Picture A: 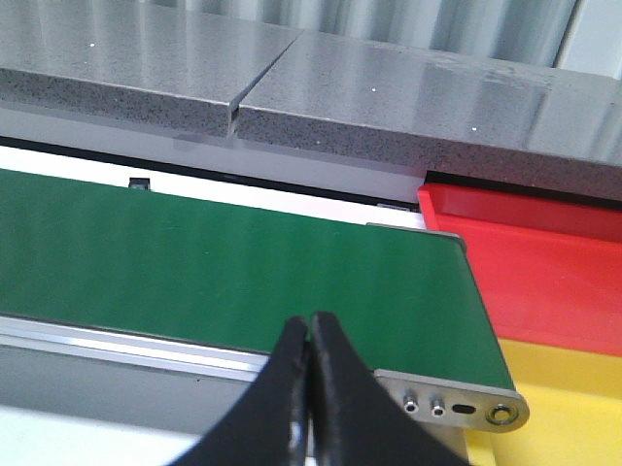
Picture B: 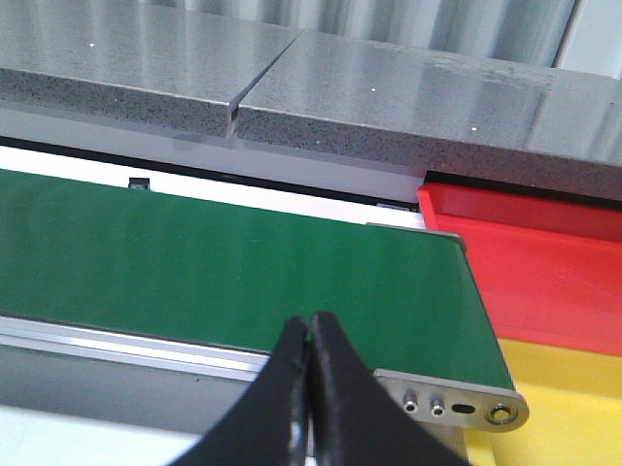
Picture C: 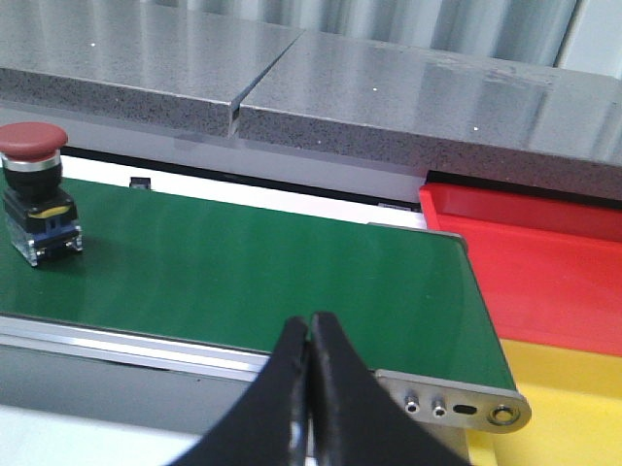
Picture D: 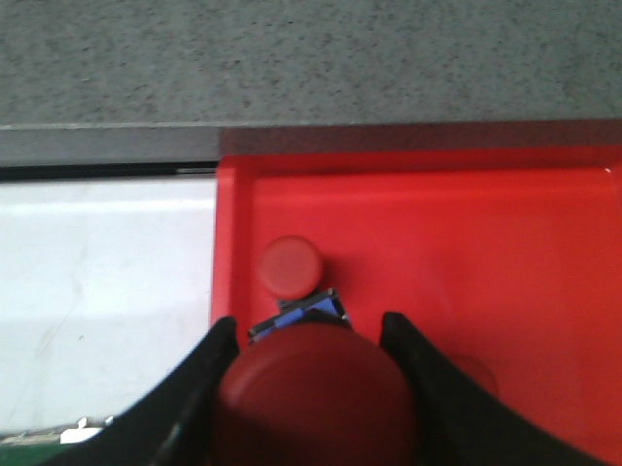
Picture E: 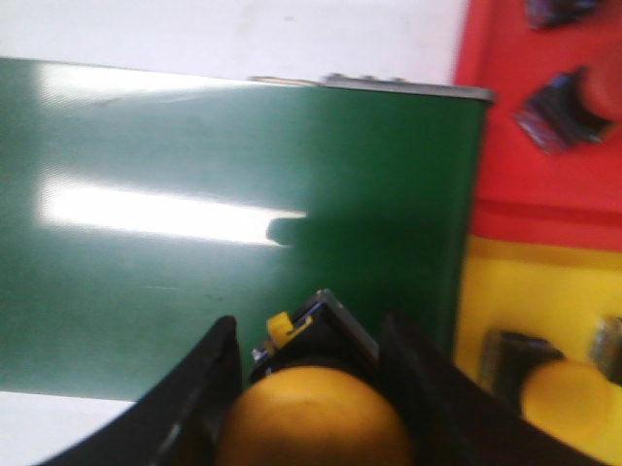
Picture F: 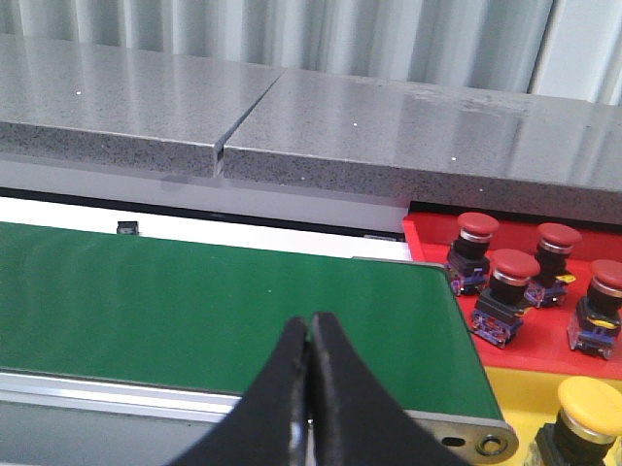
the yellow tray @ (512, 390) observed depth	13 inches
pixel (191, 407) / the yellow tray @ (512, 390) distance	9 inches
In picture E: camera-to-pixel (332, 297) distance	5 inches
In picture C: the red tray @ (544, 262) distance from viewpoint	19 inches
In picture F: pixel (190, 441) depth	10 inches
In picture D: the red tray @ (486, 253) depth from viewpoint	14 inches
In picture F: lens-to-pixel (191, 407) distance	10 inches
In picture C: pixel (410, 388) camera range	9 inches
